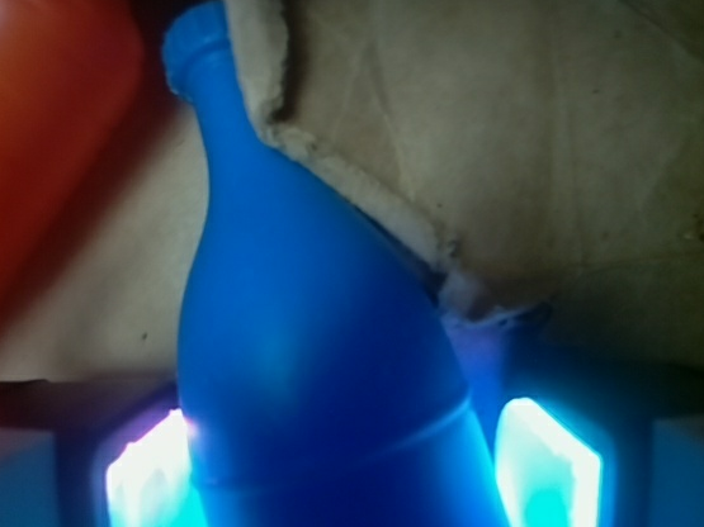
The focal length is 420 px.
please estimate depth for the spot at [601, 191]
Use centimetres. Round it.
6 centimetres
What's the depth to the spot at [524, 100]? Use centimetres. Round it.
6 centimetres
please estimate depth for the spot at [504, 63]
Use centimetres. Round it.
6 centimetres
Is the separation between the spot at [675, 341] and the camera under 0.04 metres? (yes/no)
No
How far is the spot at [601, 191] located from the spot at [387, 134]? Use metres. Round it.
0.03 metres
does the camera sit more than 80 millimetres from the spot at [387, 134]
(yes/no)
No
